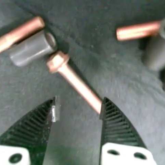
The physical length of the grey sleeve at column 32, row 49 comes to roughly 39 millimetres.
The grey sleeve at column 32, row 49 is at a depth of 119 millimetres.
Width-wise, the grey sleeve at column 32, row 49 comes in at 17 millimetres.
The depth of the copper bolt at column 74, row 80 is 131 millimetres.
